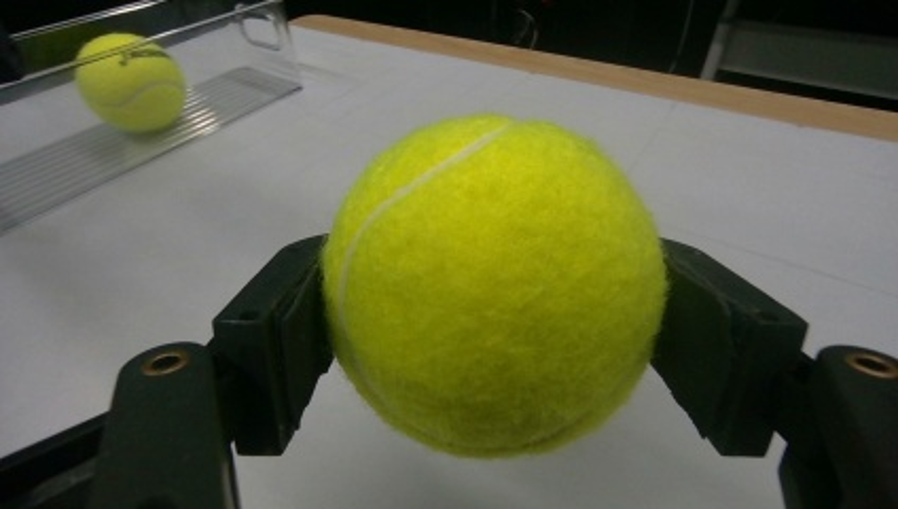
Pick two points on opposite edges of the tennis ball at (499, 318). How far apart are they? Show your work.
Physical span ≈ 4.8 cm
Edges: (471, 118), (518, 452)
Apparent span = √((518 − 471)² + (452 − 118)²) = 337 px
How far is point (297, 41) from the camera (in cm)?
47.7
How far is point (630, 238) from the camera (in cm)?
6.1
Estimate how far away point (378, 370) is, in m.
0.06
